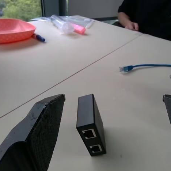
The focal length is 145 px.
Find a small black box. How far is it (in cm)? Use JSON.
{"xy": [90, 124], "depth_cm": 14.0}
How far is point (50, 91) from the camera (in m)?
0.268
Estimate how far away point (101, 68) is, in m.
0.358
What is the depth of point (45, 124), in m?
0.068
